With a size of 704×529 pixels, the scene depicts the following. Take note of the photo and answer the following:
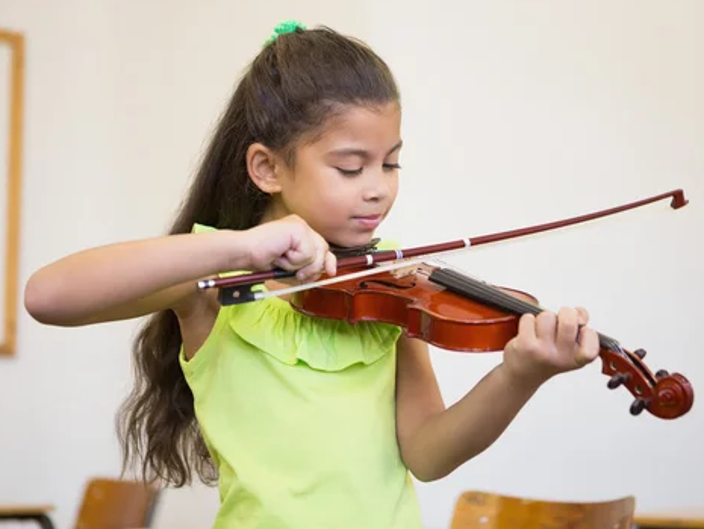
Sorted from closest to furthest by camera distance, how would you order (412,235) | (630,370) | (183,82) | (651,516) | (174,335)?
(630,370) < (174,335) < (651,516) < (412,235) < (183,82)

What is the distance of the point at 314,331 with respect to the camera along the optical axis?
3.00 meters

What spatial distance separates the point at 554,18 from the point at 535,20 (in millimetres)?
73

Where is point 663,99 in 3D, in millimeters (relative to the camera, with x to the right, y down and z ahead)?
(929, -491, 7288)

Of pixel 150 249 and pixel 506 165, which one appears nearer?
pixel 150 249

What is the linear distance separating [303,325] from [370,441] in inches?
7.0

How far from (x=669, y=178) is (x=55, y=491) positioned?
248 centimetres

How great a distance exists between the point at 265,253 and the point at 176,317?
0.81 metres

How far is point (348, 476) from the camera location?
2847 mm

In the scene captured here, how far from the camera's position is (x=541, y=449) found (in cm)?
680

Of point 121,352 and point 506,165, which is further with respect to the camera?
point 121,352

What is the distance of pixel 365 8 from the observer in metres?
6.62

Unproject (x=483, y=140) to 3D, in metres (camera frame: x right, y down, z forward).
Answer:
(0.36, -0.34, 6.78)

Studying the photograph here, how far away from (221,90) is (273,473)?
5140 millimetres

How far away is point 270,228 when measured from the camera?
2621mm

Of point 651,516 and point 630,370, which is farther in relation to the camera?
point 651,516

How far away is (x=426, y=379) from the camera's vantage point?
10.3ft

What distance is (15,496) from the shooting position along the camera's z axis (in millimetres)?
8296

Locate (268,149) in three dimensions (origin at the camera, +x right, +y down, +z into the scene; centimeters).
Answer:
(-11, -15, 319)

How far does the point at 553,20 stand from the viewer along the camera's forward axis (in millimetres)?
6956

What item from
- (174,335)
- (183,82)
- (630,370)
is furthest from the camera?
(183,82)

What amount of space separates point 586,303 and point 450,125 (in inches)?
26.9

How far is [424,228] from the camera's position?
257 inches
